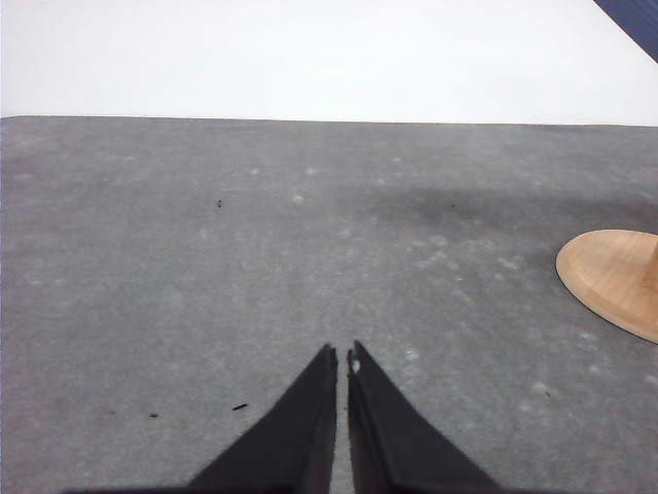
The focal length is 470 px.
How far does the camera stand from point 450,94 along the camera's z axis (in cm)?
71.0

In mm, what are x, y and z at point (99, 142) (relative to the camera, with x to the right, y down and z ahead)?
(-301, -129, 582)

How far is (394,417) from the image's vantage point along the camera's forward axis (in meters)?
0.089

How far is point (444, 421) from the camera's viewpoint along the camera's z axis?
0.254 meters

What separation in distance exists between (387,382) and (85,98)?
70.2cm

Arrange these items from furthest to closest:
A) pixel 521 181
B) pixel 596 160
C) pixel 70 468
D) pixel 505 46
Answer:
1. pixel 505 46
2. pixel 596 160
3. pixel 521 181
4. pixel 70 468

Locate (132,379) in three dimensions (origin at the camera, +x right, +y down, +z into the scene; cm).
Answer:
(-12.0, 7.6, 26.8)

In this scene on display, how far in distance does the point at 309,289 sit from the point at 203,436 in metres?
0.136

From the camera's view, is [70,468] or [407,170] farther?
[407,170]

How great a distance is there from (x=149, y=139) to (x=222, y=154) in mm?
108

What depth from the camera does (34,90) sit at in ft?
2.105

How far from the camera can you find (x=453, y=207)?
1.580 ft

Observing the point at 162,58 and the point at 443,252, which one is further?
the point at 162,58

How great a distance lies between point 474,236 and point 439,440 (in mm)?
368

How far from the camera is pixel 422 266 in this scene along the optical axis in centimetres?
38.4

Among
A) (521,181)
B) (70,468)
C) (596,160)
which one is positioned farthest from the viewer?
(596,160)

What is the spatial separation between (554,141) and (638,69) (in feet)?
0.657

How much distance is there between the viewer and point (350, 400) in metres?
0.110

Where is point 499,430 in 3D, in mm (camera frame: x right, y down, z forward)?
(84, 98, 251)

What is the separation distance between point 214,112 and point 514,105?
1.501 feet

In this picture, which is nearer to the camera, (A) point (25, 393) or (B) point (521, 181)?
(A) point (25, 393)

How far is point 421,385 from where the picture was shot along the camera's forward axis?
0.275 meters

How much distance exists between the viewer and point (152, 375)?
0.271m
